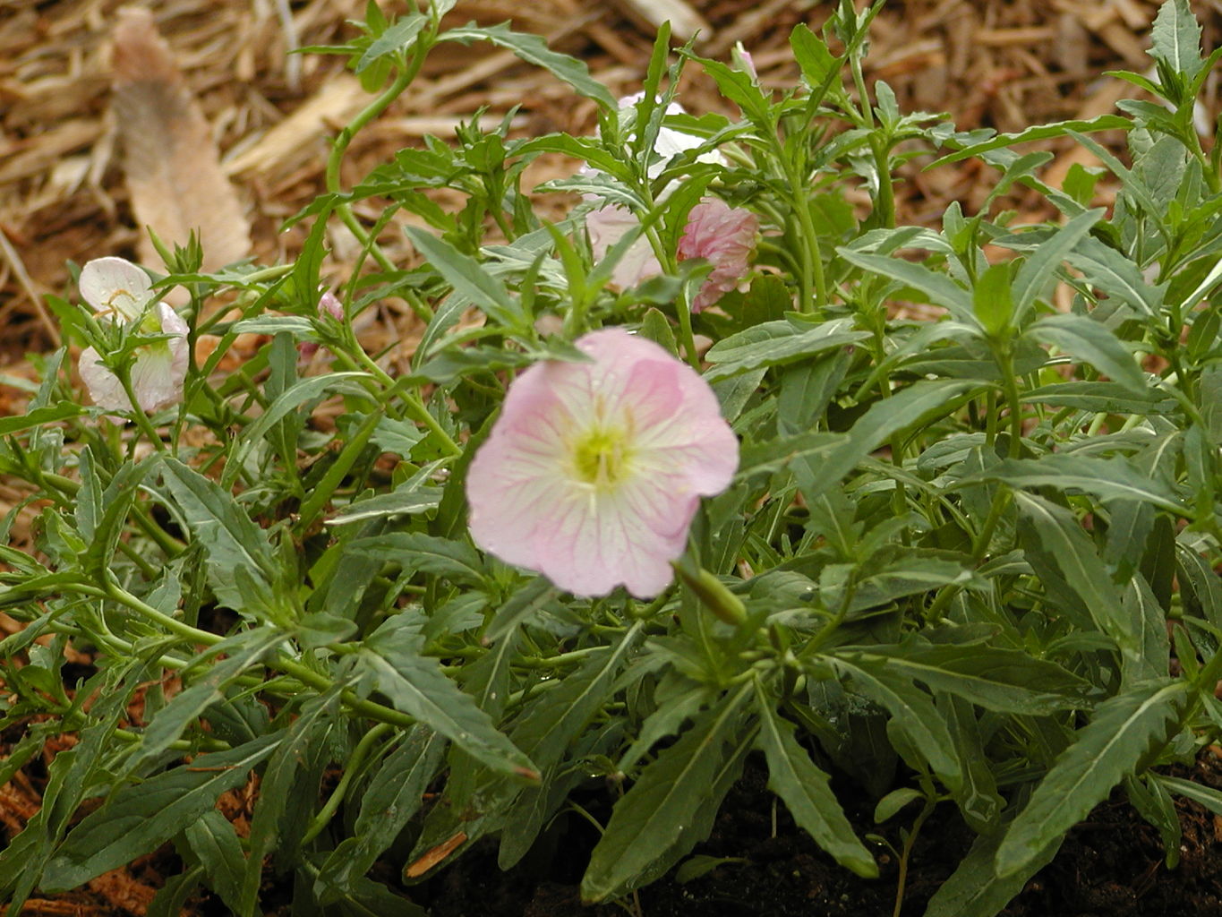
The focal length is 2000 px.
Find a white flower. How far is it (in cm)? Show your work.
Pixel: (149, 358)
Edges: (111, 258), (153, 410)
Size in pixels = √((153 − 111)² + (410 − 258)²) = 158 px
Actual size ≈ 3.8 cm
Distance = focal length × actual size ÷ size in pixels = 2000 × 3.8 ÷ 158 = 48.1 cm
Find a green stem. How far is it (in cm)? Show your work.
Pixel: (345, 782)
Edges: (303, 845), (381, 723)
Size in pixels = √((381 − 303)² + (845 − 723)²) = 145 px
Actual size ≈ 3.2 cm
Distance = focal length × actual size ÷ size in pixels = 2000 × 3.2 ÷ 145 = 44.1 cm
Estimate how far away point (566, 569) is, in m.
0.346
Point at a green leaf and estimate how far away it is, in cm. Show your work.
Pixel: (980, 675)
Edges: (836, 651), (1085, 695)
Size in pixels = √((1085 − 836)² + (695 − 651)²) = 253 px
Actual size ≈ 4.9 cm
Distance = focal length × actual size ÷ size in pixels = 2000 × 4.9 ÷ 253 = 38.7 cm
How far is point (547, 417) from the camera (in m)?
0.351
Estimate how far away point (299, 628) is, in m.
0.384
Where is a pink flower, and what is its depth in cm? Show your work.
Pixel: (602, 467)
Edges: (504, 561), (695, 372)
Size in pixels = √((695 − 504)² + (561 − 372)²) = 269 px
Actual size ≈ 4.7 cm
Distance = focal length × actual size ÷ size in pixels = 2000 × 4.7 ÷ 269 = 34.9 cm
